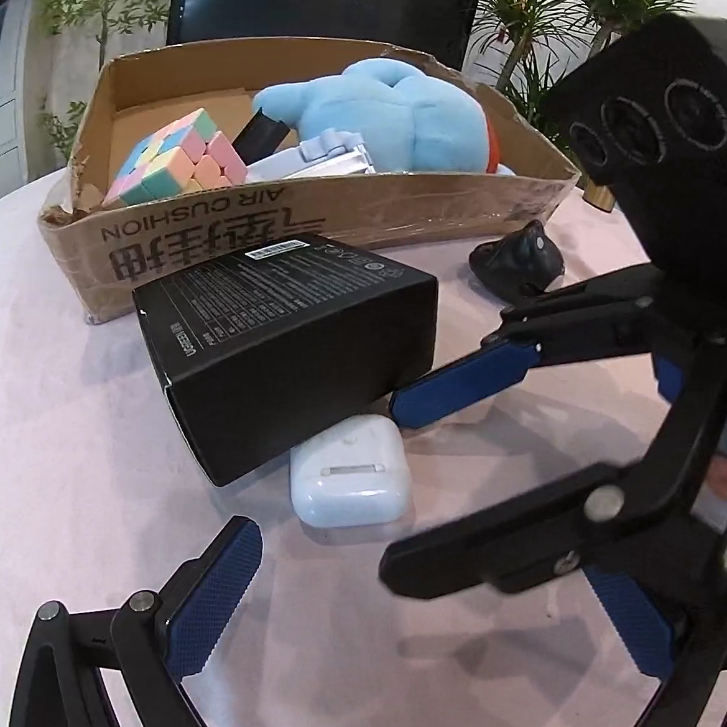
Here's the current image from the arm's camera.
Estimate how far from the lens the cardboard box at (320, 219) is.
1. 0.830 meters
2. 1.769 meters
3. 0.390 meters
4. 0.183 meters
4. 0.183 meters
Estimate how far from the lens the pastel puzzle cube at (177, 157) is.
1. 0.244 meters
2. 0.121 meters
2. 0.121 meters
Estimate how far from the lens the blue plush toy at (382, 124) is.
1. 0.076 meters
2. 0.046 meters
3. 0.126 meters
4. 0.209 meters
4. 0.209 meters
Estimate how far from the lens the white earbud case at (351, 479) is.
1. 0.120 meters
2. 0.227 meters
1. 0.120 meters
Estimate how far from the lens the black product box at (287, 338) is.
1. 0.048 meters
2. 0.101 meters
2. 0.101 meters
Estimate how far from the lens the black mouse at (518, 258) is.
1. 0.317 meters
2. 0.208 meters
2. 0.208 meters
